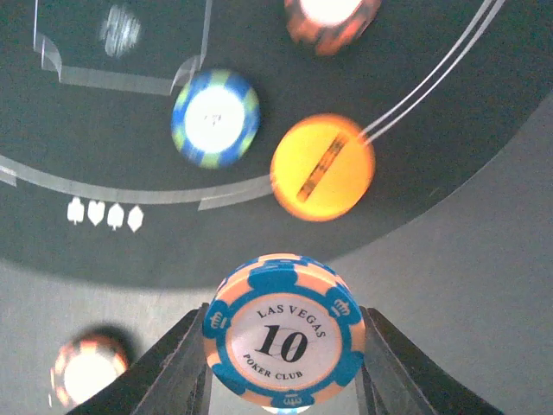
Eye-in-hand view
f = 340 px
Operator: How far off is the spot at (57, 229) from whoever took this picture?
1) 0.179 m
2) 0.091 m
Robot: 1) 0.179 m
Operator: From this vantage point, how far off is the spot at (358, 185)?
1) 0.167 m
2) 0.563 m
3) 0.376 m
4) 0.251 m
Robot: 1) 0.167 m
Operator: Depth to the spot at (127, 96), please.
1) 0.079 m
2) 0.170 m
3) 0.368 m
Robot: 2) 0.170 m
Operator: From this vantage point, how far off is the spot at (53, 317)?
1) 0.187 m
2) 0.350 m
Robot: 1) 0.187 m
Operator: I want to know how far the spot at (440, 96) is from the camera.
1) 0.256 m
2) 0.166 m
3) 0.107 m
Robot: 2) 0.166 m
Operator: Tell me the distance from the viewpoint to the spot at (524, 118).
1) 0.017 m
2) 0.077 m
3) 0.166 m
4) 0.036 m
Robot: 3) 0.166 m
